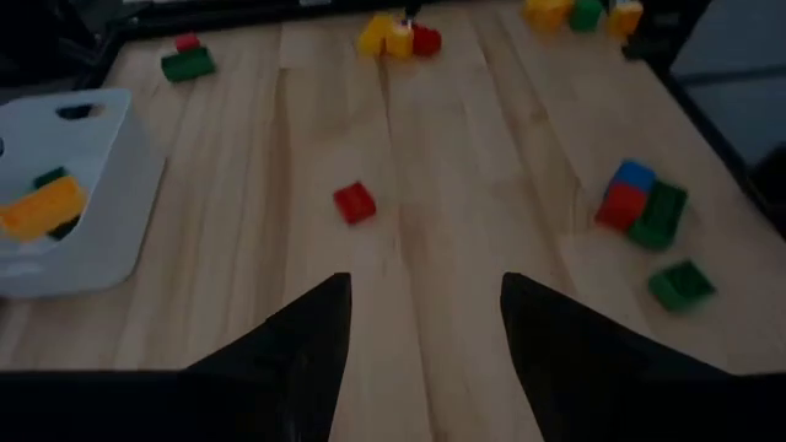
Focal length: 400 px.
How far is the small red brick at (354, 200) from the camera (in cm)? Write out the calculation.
Physical span: about 3.6 cm
Edge pixels: (347, 187), (364, 220)
Span in pixels = sqrt((364 - 347)^2 + (220 - 187)^2) = 37 px
Distance = focal length * physical span / span in pixels = 400 * 3.6 / 37 = 38.9 cm
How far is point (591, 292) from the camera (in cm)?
33.7
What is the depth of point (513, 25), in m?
0.569
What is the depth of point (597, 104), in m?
0.467
